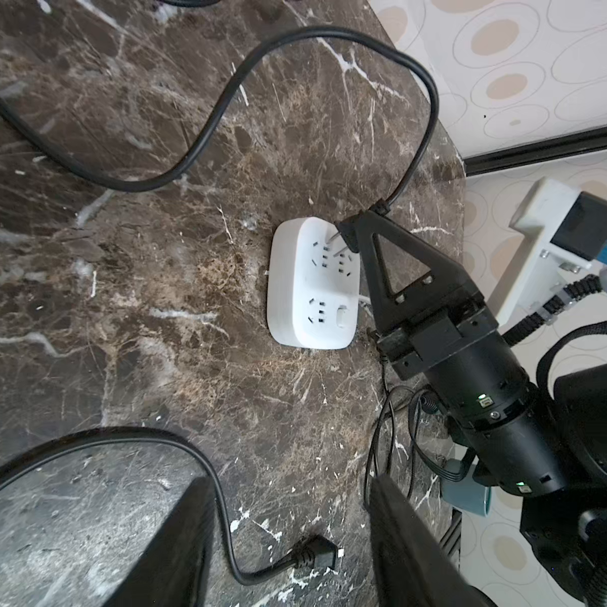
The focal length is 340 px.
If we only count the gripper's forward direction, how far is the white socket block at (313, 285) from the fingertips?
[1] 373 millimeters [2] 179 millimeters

[2] 179 millimeters

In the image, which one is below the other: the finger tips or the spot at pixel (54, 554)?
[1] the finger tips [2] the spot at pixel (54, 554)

[2] the spot at pixel (54, 554)

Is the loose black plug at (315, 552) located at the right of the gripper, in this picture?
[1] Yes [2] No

[1] Yes

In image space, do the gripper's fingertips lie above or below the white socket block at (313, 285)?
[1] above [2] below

[2] below

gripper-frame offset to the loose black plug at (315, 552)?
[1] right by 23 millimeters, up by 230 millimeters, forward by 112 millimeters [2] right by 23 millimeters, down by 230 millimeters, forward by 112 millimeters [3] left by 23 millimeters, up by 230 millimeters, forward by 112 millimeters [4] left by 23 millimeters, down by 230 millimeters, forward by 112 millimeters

[2] right by 23 millimeters, down by 230 millimeters, forward by 112 millimeters

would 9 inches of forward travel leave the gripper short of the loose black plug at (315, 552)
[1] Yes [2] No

[2] No

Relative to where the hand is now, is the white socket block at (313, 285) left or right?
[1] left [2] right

[2] right

